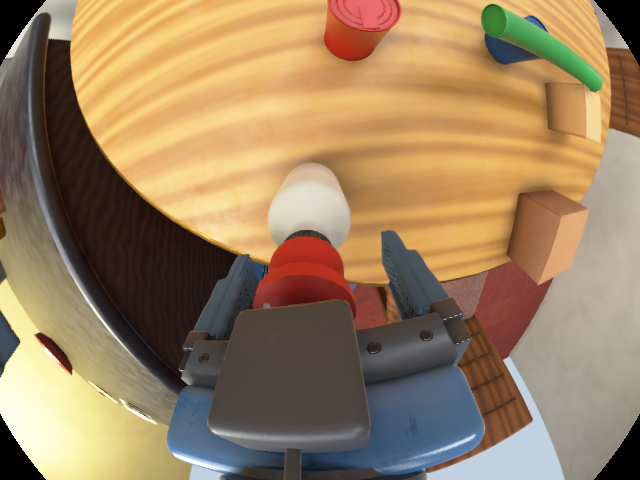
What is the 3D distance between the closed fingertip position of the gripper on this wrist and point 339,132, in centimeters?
16.2

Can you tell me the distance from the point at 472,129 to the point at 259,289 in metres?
0.324

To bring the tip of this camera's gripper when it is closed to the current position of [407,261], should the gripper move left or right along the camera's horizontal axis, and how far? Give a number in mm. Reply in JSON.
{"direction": "right", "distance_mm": 50}

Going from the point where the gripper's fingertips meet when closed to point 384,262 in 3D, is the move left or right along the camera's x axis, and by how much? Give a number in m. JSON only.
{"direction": "right", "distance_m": 0.047}

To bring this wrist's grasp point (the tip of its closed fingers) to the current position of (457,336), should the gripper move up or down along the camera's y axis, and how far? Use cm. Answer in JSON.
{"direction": "down", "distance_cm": 2.3}

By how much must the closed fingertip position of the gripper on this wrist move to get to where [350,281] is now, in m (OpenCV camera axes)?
(0.052, 0.054, 0.193)

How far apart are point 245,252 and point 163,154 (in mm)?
189

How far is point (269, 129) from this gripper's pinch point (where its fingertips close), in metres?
0.171

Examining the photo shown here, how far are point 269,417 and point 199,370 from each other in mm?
49

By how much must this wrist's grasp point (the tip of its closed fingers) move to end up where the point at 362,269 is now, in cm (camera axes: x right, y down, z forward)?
(6.7, 3.1, 16.9)

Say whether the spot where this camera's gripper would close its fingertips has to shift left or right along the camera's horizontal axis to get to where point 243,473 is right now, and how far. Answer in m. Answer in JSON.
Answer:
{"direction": "left", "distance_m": 0.017}

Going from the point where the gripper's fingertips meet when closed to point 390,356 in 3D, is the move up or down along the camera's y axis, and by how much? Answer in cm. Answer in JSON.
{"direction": "down", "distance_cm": 2.1}

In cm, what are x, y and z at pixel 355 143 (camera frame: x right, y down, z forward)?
(4.2, -11.5, 24.2)

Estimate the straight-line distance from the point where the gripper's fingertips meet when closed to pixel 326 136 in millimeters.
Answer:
157

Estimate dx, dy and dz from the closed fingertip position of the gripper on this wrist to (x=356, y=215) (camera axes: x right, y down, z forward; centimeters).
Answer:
(5.0, -4.6, 12.8)

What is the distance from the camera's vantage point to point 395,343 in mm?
61

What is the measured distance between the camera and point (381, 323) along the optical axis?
61.56 inches

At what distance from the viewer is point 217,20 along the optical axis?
15.3 centimetres

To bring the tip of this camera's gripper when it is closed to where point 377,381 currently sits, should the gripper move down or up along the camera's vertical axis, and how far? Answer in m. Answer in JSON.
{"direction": "down", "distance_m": 0.027}

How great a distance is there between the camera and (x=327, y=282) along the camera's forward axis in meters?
0.079
